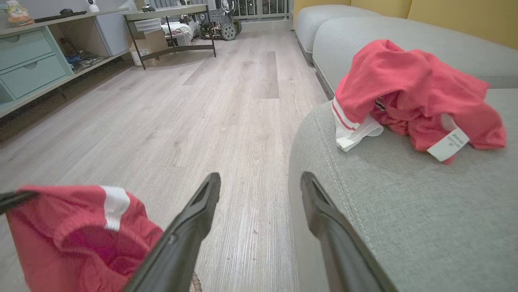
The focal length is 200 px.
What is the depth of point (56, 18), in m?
1.48
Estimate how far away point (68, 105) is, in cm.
148.2
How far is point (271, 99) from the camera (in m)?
1.27
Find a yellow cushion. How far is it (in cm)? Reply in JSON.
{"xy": [470, 13], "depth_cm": 86.4}
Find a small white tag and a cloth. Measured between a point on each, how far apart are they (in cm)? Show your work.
Small white tag: pixel (450, 144), depth ≈ 22.7 cm
Cloth: pixel (400, 85), depth ≈ 22.0 cm
Offset in the image plane ≈ 9.1 cm
Depth offset = 22.7 - 22.0 = 0.7 cm
Distance = √(offset in the image plane² + depth offset²) = √(9.1² + 0.7²) = 9.1 cm
